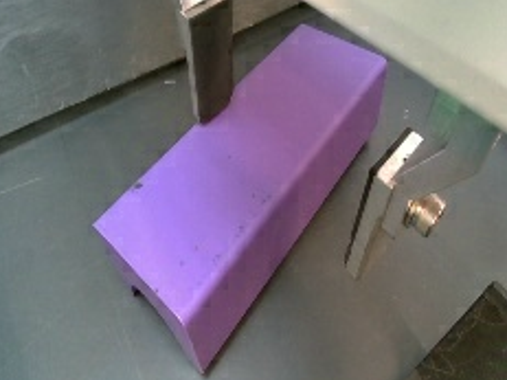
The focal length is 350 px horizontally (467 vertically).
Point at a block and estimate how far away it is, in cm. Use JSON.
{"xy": [203, 233], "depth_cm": 13.8}
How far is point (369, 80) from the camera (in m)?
0.179
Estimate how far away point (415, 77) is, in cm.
24.2
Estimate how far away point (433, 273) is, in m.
0.173
